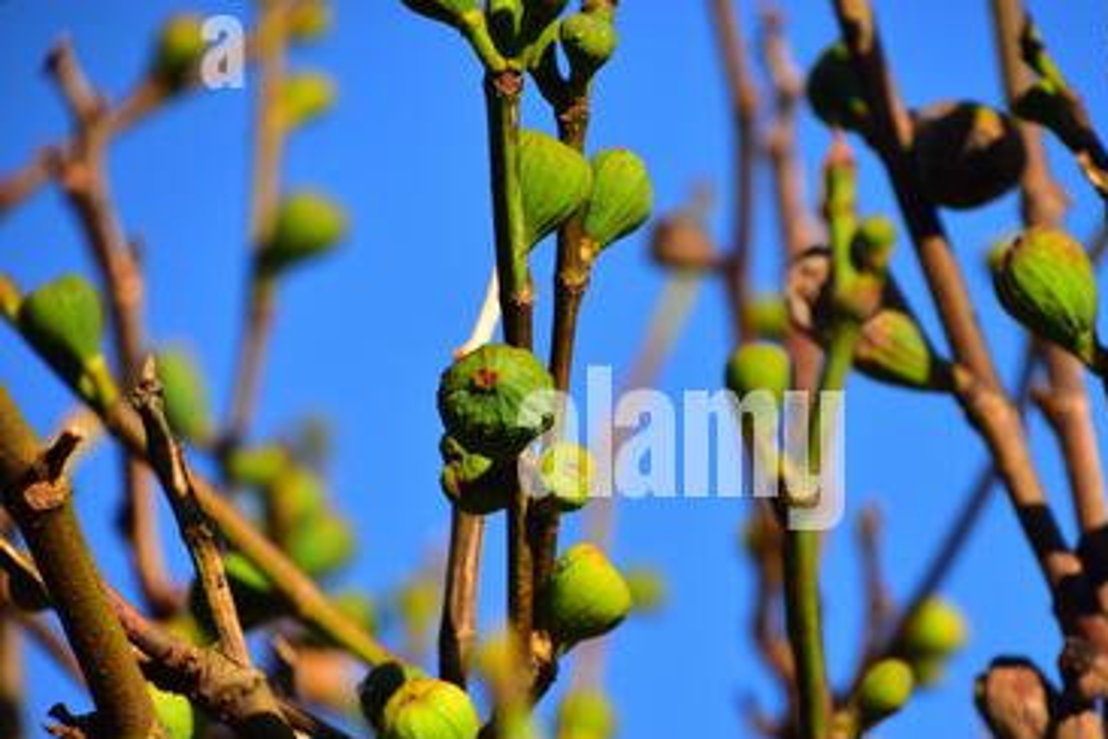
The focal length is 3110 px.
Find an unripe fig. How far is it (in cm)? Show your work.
Position in the image: (1048, 289)
Edge pixels: (1018, 237), (1094, 361)
Apparent size = sqrt((1094 - 1018)^2 + (361 - 237)^2) = 145 px
True size: about 3.8 cm
Depth = focal length * true size / apparent size = 3110 * 3.8 / 145 = 81.5 cm
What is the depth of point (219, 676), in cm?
69.7
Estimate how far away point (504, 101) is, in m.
0.666
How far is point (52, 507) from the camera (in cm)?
63.9
